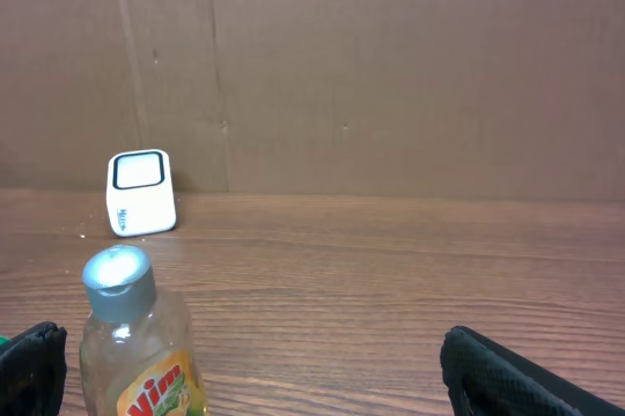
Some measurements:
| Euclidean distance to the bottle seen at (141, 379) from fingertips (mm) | 116 |
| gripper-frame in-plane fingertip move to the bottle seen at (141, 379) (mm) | 59 left, then 81 down |
